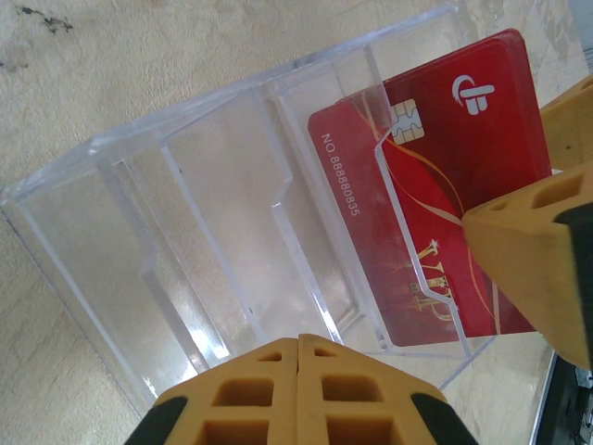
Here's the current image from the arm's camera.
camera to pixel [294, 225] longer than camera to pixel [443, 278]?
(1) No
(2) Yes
(2) Yes
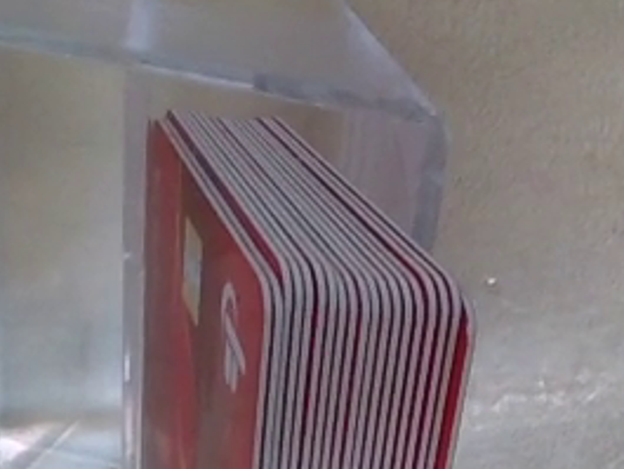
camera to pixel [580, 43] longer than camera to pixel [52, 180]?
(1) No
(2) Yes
(1) No
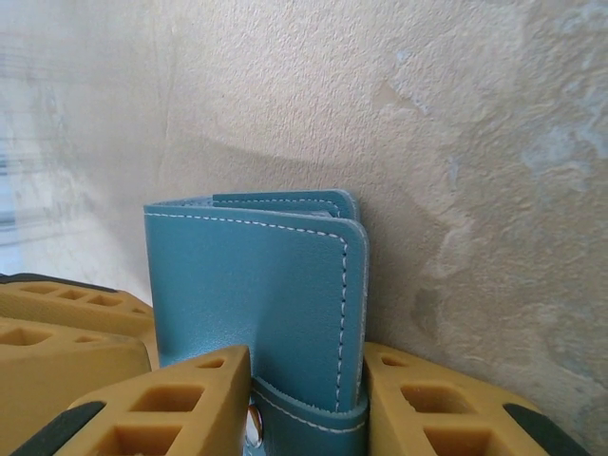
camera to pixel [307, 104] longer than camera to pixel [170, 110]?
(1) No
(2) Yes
(1) No
